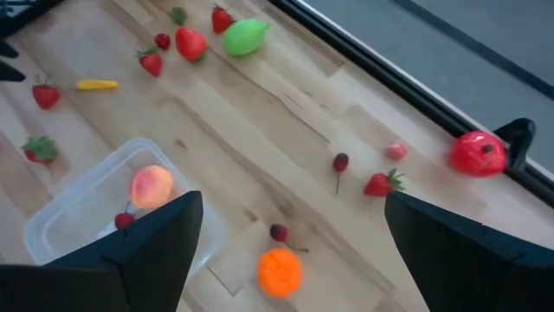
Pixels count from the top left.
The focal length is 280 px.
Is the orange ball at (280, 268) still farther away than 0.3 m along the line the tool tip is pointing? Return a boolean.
false
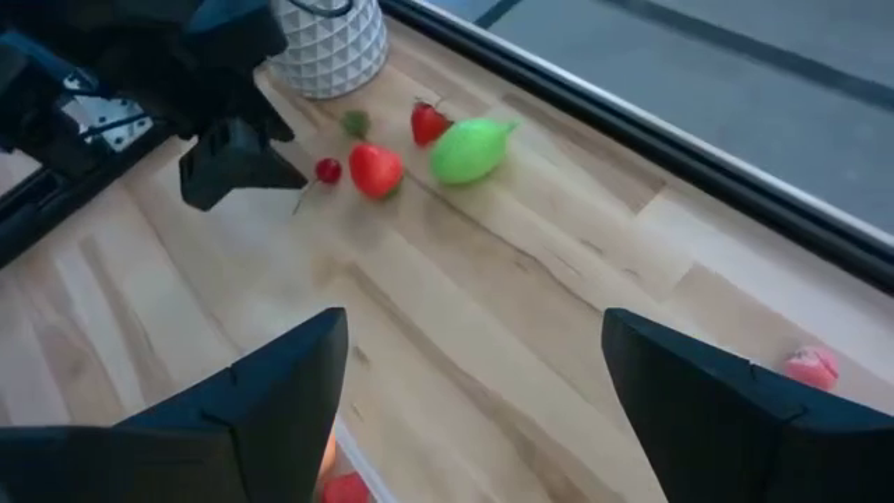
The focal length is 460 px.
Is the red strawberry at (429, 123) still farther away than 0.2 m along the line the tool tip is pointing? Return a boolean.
true
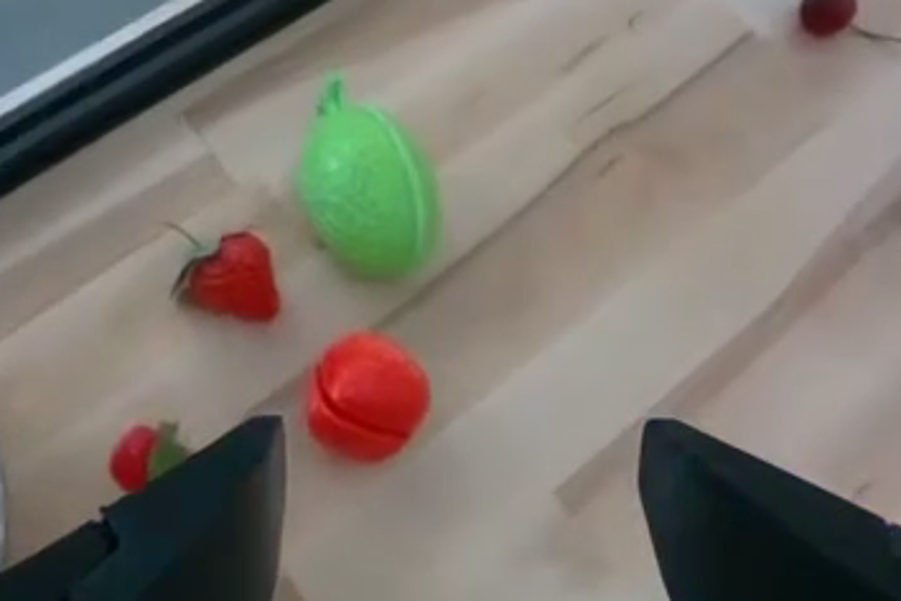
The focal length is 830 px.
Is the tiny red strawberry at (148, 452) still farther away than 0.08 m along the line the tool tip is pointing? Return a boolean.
true
